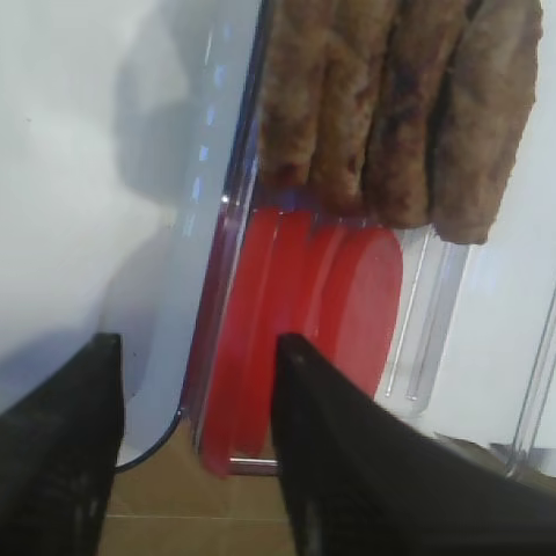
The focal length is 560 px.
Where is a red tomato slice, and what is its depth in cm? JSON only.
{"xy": [254, 261], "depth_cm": 15.3}
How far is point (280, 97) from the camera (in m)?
0.137
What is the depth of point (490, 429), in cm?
27.6
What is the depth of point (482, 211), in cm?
18.6
